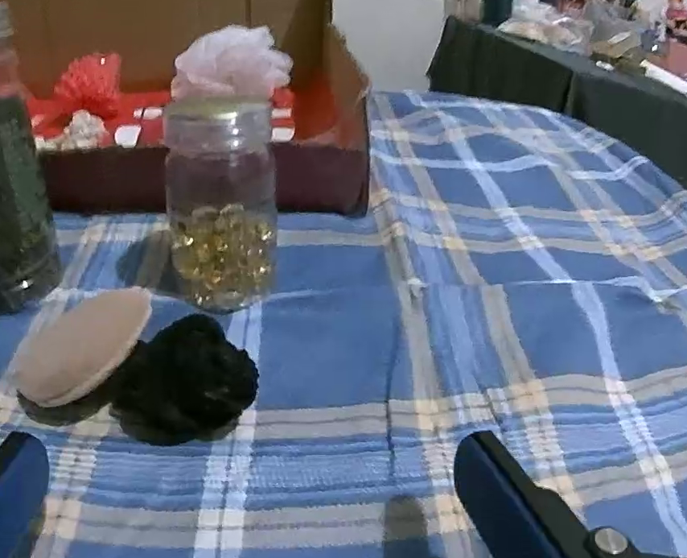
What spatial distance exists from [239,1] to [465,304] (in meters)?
0.368

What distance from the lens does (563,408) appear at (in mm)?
160

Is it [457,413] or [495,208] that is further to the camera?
[495,208]

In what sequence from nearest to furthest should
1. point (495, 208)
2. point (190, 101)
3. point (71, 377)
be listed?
point (71, 377) → point (190, 101) → point (495, 208)

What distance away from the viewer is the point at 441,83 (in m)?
1.305

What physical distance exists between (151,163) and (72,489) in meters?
0.161

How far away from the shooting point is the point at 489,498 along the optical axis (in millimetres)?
96

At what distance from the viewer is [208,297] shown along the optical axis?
0.621 feet

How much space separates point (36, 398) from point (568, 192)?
0.339 meters

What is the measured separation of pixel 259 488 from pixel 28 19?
1.636 ft

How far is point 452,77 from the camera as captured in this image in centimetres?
122.2

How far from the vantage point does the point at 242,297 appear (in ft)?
0.632

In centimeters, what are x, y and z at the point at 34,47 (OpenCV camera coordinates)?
(-30.4, -24.5, 39.1)

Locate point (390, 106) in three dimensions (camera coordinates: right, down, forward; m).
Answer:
(0.046, -0.153, 0.424)

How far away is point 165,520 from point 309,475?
43 mm

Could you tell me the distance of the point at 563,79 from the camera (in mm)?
726

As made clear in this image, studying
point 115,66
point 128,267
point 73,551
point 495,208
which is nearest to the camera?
point 73,551

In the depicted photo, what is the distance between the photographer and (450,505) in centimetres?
13.1

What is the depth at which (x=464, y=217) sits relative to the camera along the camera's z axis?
0.281m

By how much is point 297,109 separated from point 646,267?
11.82 inches

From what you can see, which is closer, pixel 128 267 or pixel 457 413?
pixel 457 413

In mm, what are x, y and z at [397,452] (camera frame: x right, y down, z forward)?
(18, 53, 145)

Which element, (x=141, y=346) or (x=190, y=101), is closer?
(x=141, y=346)
